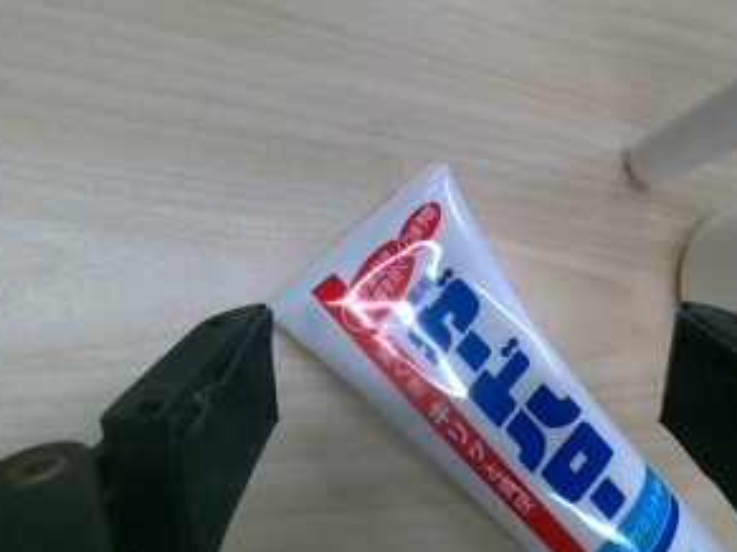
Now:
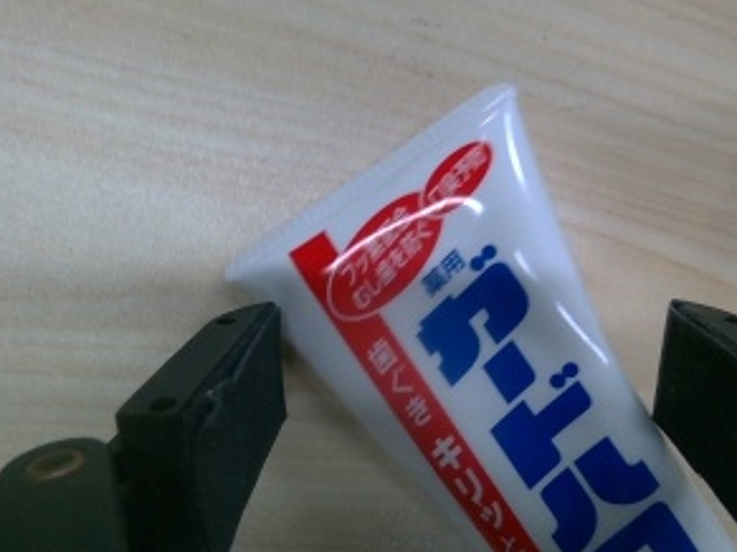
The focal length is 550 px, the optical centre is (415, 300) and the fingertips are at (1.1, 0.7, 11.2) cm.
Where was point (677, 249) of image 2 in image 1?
[577, 262]
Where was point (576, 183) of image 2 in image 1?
[499, 223]
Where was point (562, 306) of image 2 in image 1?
[502, 306]
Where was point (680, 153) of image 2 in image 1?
[568, 194]
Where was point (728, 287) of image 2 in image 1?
[616, 285]
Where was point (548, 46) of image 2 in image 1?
[466, 131]
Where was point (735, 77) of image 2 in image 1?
[598, 138]
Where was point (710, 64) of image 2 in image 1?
[579, 131]
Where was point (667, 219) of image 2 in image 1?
[566, 241]
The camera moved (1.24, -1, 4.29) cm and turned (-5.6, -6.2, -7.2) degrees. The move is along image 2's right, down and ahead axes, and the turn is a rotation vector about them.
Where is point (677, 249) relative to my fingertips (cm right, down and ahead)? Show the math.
Match in image 1: (577, 262)
Lens distortion: small
Without the rotation = (577, 262) rotated by (5.6, 6.2, 7.2) degrees = (653, 231)
Disparity in x = 653 − 677 = -24 px
Pixels from centre = 653 − 415 = 238 px
Depth = (focal length × move right − pixels from centre × move ahead) / disparity = (550 × 1.24 − 238 × 4.29) / (-24) = (682 − 1021.02) / (-24) = -339.02 / (-24) = 14.1 cm
Right of the camera = (x − centre x) × depth / focal length = (677 − 415) × 14.1 / 550 = 6.7 cm
Down from the camera = (y − centre y) × depth / focal length = (249 − 300) × 14.1 / 550 = -1.3 cm
From the fingertips = (right, down, depth) − fingertips = (6.7, -1.3, 14.1) − (1.1, 0.7, 11.2) = (5.6, -2.0, 2.9) cm
Between the fingers? no
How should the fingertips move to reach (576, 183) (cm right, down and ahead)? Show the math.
Match in image 1: (499, 223)
Lens distortion: small
Without the rotation = (499, 223) rotated by (5.6, 6.2, 7.2) degrees = (576, 180)
Disparity in y = 180 − 183 = -3 px, too small to triangulate
Depth by eye ≈ 12.7 cm
Right of the camera = (x − centre x) × depth / focal length = (576 − 415) × 12.7 / 550 = 3.7 cm
Down from the camera = (y − centre y) × depth / focal length = (183 − 300) × 12.7 / 550 = -2.7 cm
From the fingertips = (right, down, depth) − fingertips = (3.7, -2.7, 12.7) − (1.1, 0.7, 11.2) = (2.6, -3.4, 1.5) cm
Between the fingers? no
